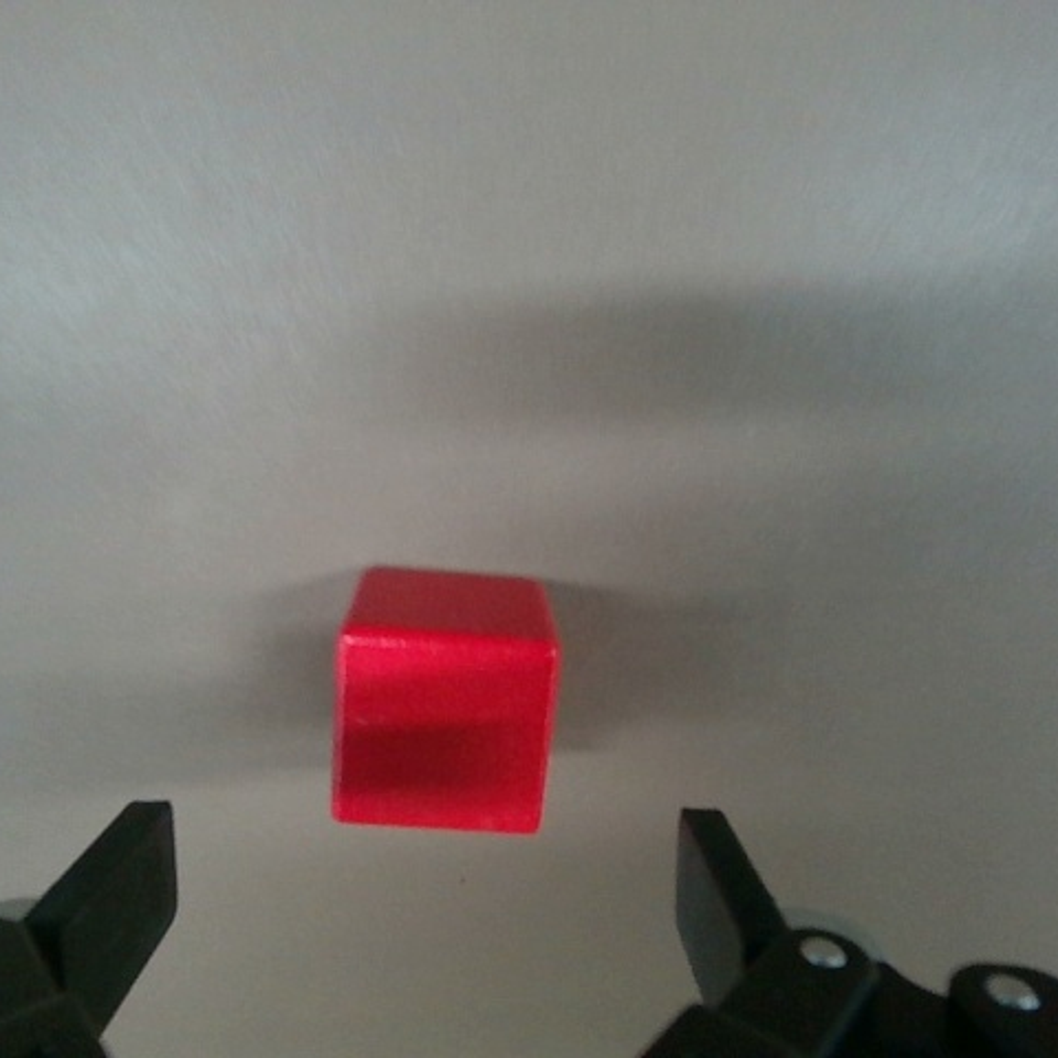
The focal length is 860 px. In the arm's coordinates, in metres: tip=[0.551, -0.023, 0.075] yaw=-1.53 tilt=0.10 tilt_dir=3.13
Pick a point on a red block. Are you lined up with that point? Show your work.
Red block: pixel (446, 655)
Where the gripper would land: (438, 770)
Error right in the picture ≈ 0.003 m
Error up in the picture ≈ 0.029 m
Picture right, in the arm's axes = (cos(yaw), sin(yaw)) = (cos(-1.53), sin(-1.53)) = (0.041, -0.999)
Picture up, in the arm's axes = (-sin(yaw), cos(yaw)) = (0.999, 0.041)
Move = error right × picture right + error up × picture up = 0.003 × (0.041, -0.999) + 0.029 × (0.999, 0.041) = (0.029, -0.002) m
New position = tip + move = (0.551, -0.023) + (0.029, -0.002) = (0.580, -0.025) m
Distance to move = √(0.029² + (-0.002)²) = 0.029 m
Lined up (within 0.02 m)? 0.029 ≥ 0.02, so no
